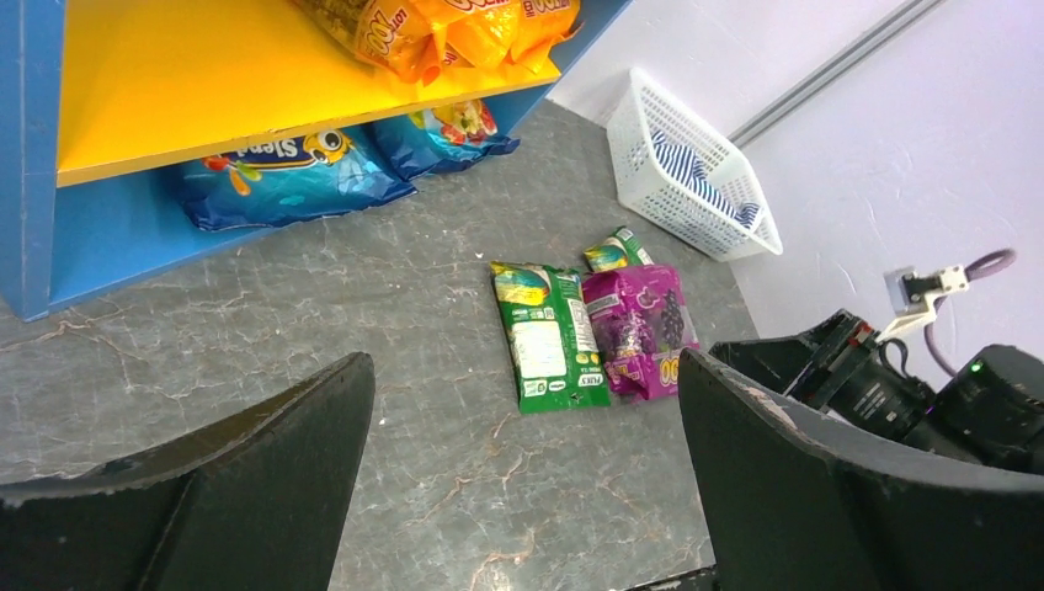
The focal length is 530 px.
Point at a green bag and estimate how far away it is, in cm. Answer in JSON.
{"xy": [559, 378], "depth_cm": 55.2}
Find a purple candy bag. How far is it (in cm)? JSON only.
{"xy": [632, 294], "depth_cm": 60.5}
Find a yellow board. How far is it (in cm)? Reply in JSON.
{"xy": [201, 76], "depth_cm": 29.8}
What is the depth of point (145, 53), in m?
0.283
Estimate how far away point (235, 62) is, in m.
0.318
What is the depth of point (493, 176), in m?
0.669
